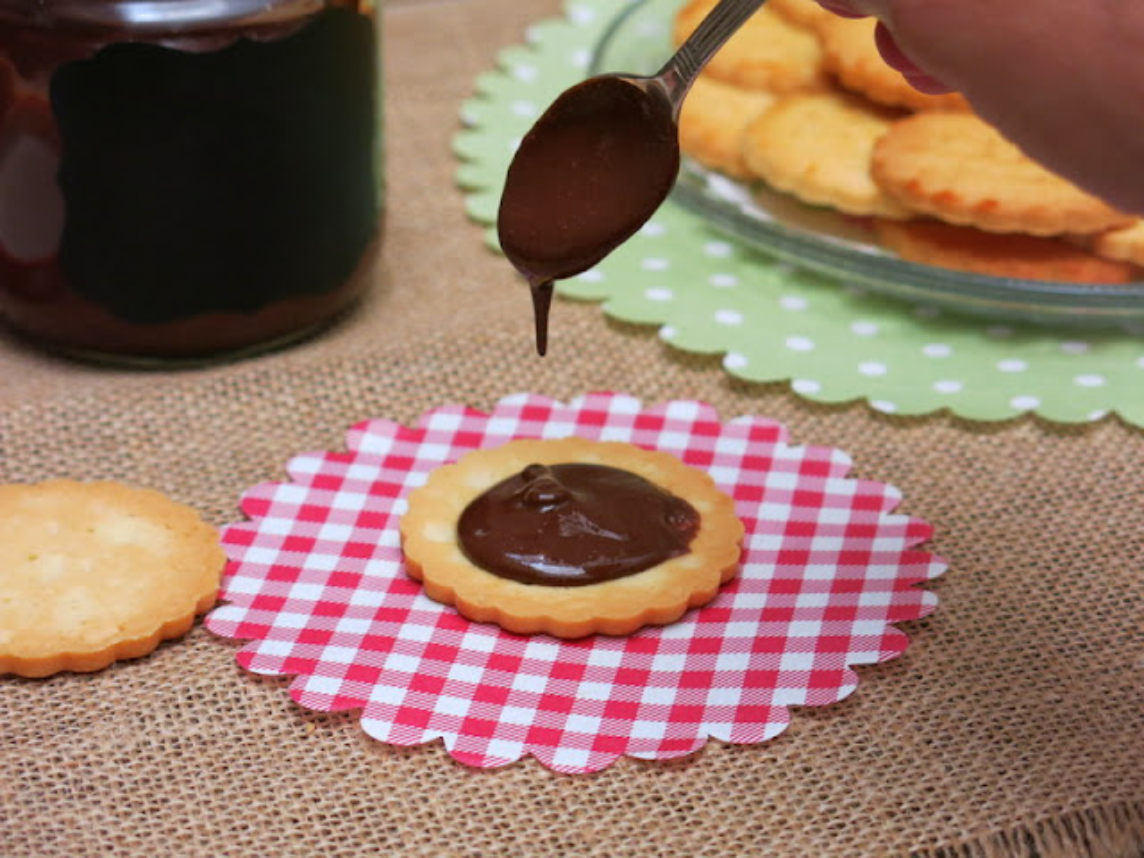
Longest visible extent of the checkered paper doily seen at <594, 683> in inches? Leave out the unit. 5.2
how long is the golden brown cookie seen at <533, 492>
Give it in inches. Leave out the unit. 2.5
From the camera, how far is the golden brown cookie seen at <533, 492> in inches? Leave out the unit. 17.9
From end to end, how long is the chocolate topping on cookie seen at <574, 526> in inches? Leave out the unit. 1.8
Depth estimate for the chocolate topping on cookie seen at <574, 526>, please. Give it in inches. Leave out the unit. 17.8
